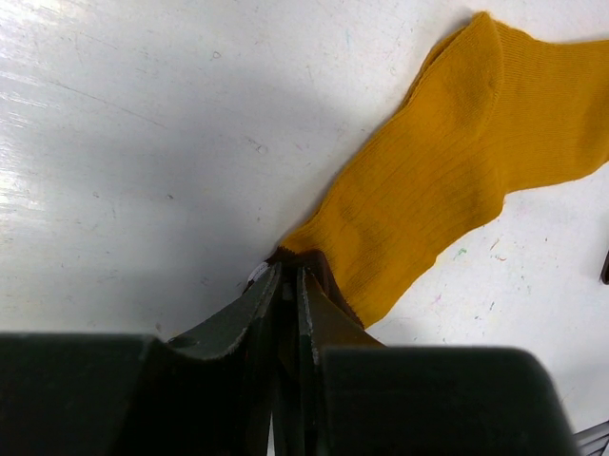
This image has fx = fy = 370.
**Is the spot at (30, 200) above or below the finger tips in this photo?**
Above.

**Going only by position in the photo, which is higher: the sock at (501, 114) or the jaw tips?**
The sock at (501, 114).

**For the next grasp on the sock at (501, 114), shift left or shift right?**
Right.

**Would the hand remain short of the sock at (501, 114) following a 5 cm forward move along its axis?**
Yes.

